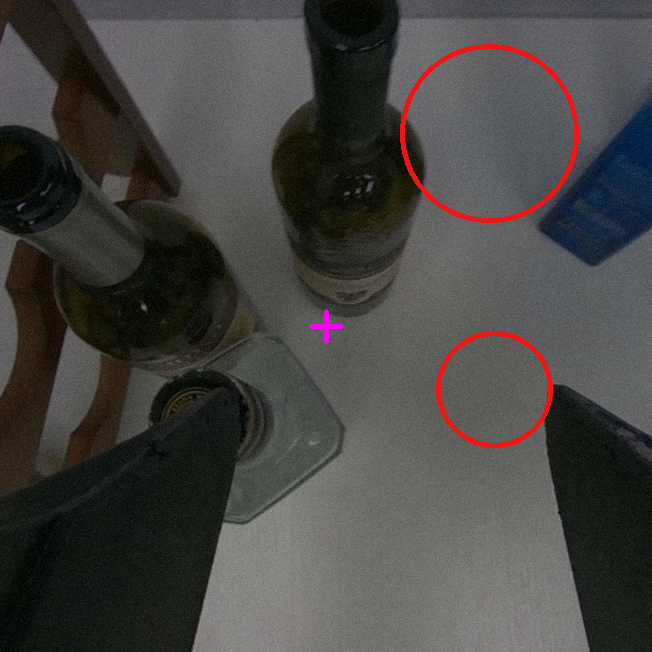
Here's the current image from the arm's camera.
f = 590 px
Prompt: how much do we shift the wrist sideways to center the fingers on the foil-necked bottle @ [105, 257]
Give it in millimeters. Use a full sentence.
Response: The arm's lateral step to align the jaws with the foil-necked bottle @ [105, 257] is 100 millimetres left.

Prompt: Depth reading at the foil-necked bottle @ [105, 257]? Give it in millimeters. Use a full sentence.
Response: The scene depth at the foil-necked bottle @ [105, 257] is 205 millimetres.

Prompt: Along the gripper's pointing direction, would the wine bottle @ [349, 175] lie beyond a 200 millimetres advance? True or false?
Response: false

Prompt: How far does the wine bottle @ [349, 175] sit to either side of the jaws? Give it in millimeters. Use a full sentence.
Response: Laterally, the wine bottle @ [349, 175] lies away from the gripper tips by 18 millimetres left.

